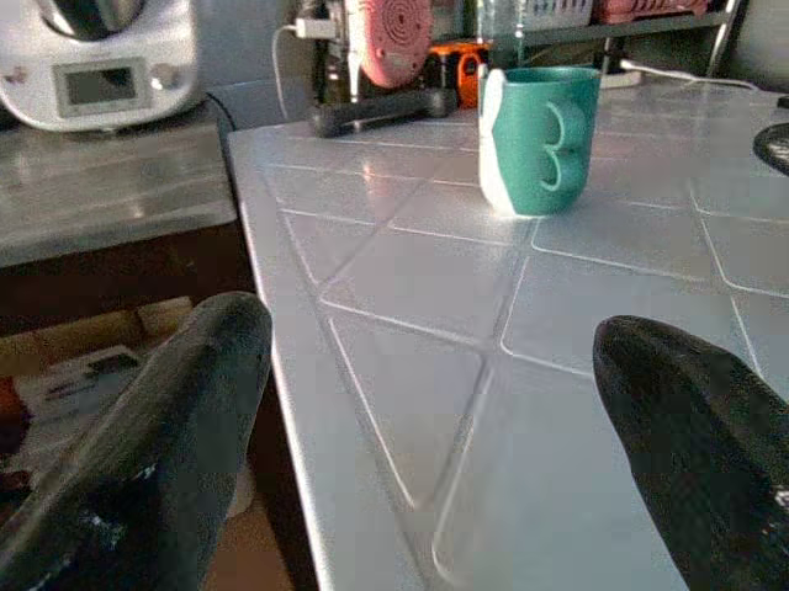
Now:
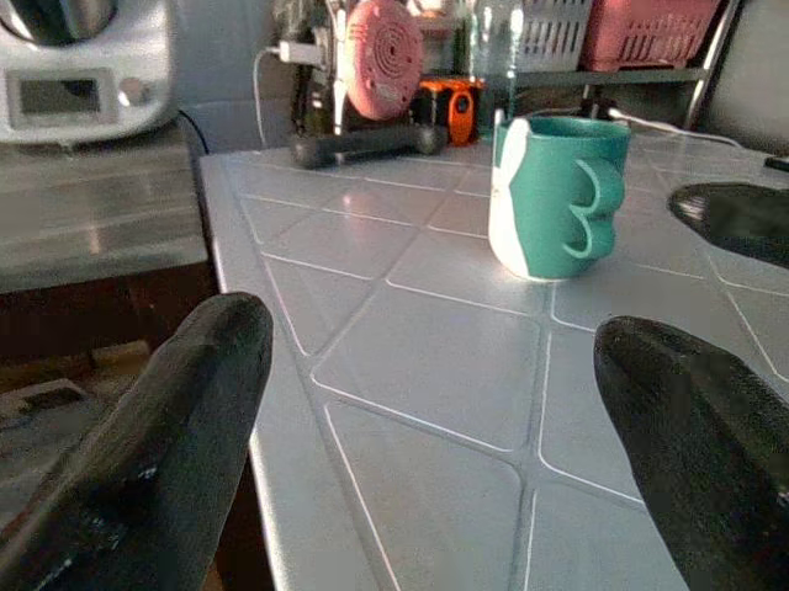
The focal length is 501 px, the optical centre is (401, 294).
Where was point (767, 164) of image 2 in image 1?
[779, 104]
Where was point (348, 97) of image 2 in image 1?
[361, 68]
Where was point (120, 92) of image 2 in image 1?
[153, 78]
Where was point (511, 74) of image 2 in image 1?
[518, 33]
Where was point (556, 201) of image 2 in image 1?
[531, 142]
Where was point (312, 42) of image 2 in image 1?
[326, 17]
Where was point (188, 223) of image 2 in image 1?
[218, 189]
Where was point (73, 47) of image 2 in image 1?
[109, 39]
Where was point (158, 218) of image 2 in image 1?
[192, 186]
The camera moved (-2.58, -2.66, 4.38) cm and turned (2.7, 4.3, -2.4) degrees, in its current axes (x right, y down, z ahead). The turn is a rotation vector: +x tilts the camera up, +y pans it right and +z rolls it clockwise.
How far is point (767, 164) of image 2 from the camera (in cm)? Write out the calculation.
In image 1: (779, 104)
Lens distortion: small
Corrected for the turn = (779, 104) rotated by (-2.7, -4.3, 2.4) degrees = (724, 154)
Shift in x = 724 - 767 = -43 px
Pixels from centre = 724 - 401 = 323 px
Depth = (focal length * move right - pixels from centre * move ahead) / shift = (501 * (-2.58) - 323 * 4.38) / (-43) = (-1292.58 - 1414.74) / (-43) = -2707.32 / (-43) = 63.0 cm
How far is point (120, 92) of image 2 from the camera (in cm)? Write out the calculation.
In image 1: (153, 78)
Lens distortion: small
Corrected for the turn = (153, 78) rotated by (-2.7, -4.3, 2.4) degrees = (119, 86)
Shift in y = 86 - 92 = -6 px, too small to triangulate
Depth: about 66.5 cm
